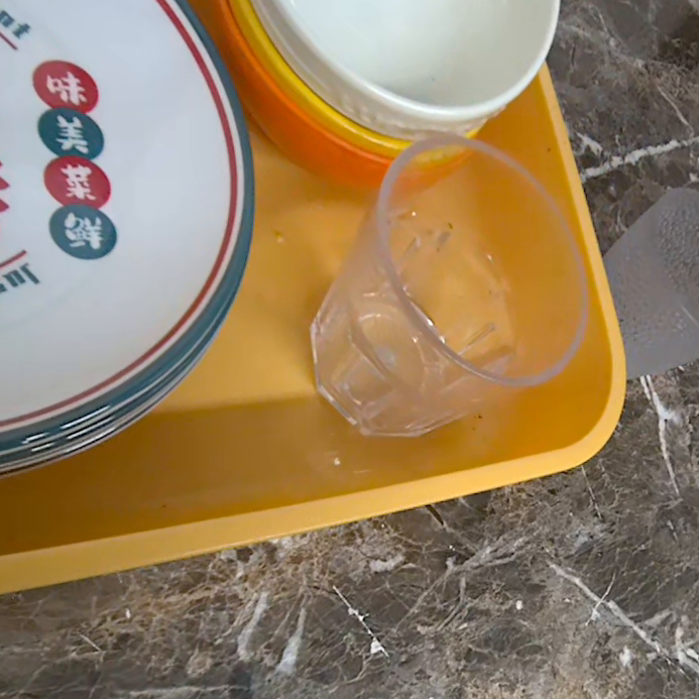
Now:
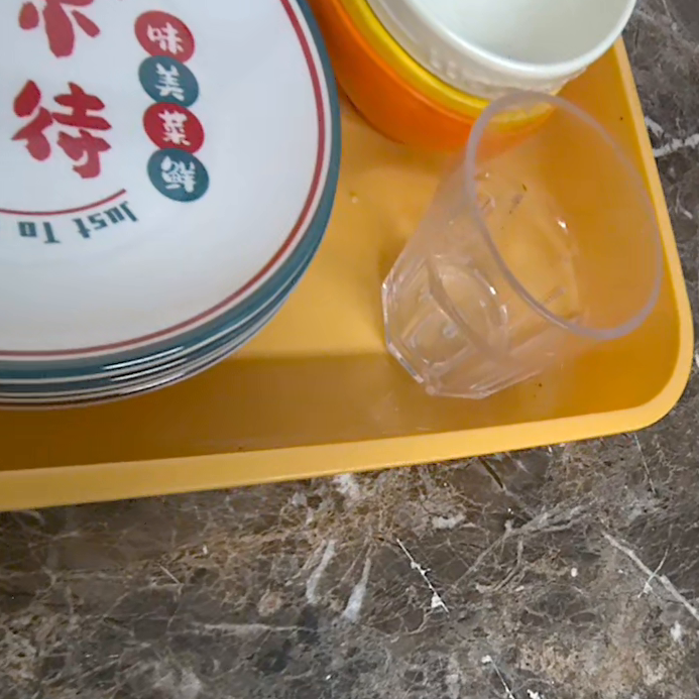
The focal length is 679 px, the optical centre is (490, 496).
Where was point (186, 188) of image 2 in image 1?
[92, 244]
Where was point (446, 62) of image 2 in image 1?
[359, 107]
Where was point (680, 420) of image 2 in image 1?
[625, 441]
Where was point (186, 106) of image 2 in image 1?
[90, 159]
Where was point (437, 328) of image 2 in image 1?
[367, 370]
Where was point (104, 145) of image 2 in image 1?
[1, 205]
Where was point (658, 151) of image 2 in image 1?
[595, 172]
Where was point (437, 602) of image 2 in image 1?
[376, 647]
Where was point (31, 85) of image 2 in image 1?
out of view
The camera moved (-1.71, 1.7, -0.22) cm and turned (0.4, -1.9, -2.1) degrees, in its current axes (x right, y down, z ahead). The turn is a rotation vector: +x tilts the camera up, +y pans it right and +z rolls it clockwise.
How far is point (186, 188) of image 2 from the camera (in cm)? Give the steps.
Match in image 1: (92, 244)
Lens distortion: small, but non-square pixels can throw off triangulation
Depth by eye ~ 22.4 cm
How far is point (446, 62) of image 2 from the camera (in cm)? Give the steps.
Match in image 1: (359, 107)
Lens distortion: small, but non-square pixels can throw off triangulation
Depth by eye ~ 23.3 cm
